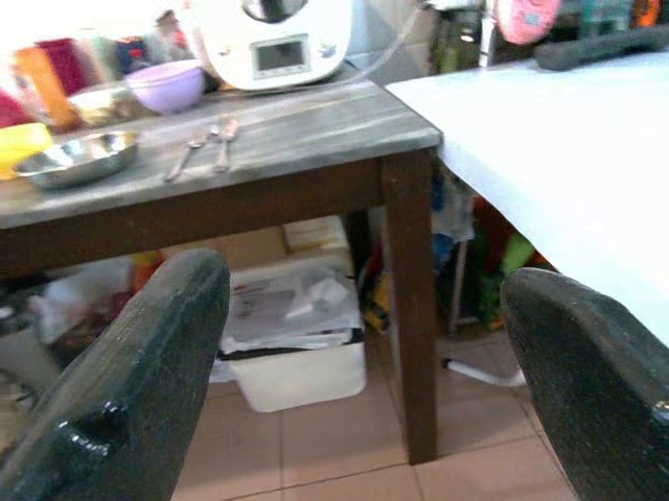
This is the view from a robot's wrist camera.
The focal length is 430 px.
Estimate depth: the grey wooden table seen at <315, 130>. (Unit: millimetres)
571 millimetres.
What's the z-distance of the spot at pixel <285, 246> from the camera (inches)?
44.0 inches.
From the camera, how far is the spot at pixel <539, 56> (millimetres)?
697 millimetres.
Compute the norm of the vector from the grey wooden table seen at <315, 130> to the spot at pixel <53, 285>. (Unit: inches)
37.8 inches.
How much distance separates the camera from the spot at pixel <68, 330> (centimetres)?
112.9 centimetres.
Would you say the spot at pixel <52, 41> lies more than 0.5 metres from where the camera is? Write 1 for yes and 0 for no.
1
